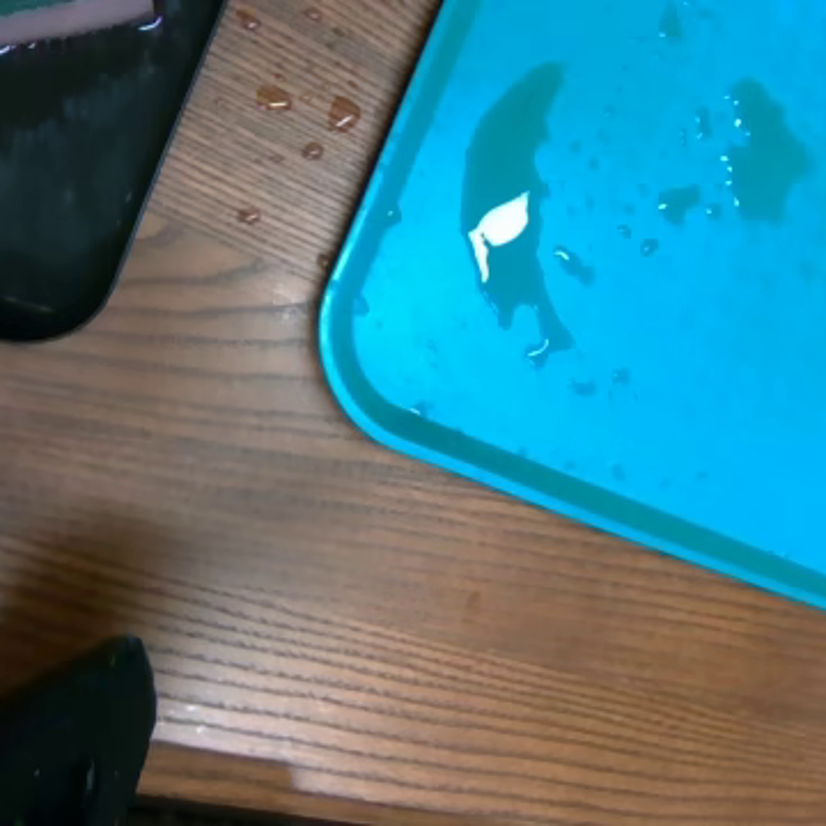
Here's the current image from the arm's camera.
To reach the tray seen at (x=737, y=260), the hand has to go right.
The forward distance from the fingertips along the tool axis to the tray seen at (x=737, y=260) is 27 cm.
